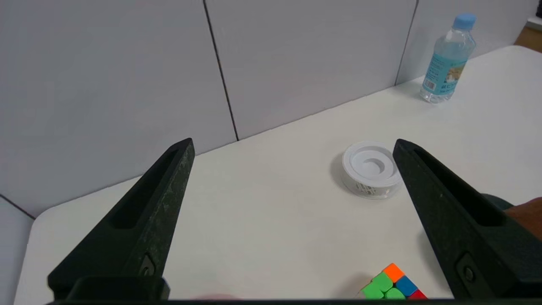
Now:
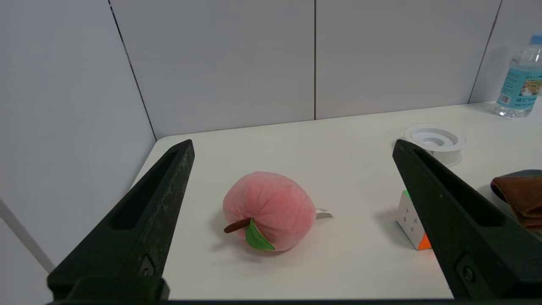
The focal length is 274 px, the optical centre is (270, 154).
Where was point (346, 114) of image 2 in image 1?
[273, 125]
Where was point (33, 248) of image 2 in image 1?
out of view
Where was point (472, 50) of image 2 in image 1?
[397, 33]
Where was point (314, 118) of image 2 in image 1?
[236, 139]
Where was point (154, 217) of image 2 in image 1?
on the gripper
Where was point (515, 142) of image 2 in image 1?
[447, 142]
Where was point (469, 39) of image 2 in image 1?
[394, 22]
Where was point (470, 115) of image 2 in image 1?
[400, 105]
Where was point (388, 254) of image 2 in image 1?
out of view
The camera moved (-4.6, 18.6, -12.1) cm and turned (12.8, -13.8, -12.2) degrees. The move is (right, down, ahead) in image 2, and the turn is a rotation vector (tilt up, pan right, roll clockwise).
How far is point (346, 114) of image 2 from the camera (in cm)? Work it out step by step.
Match in image 1: (273, 125)
Lens distortion: small
With the camera's turn undone = (273, 125) rotated by (-12.8, 13.8, 12.2) degrees = (340, 195)
Parallax in y = 195 - 114 = 81 px
Pixels from centre = 195 - 154 = 41 px
Depth = (focal length * move down - pixels from centre * move ahead) / parallax = (274 * 18.6 - 41 * (-12.1)) / 81 = (5096.4 - (-496.1)) / 81 = 5592.5 / 81 = 69.0 cm
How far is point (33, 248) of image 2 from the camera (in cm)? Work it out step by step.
Match in image 1: out of view, so can't triangulate
Depth: about 29.9 cm
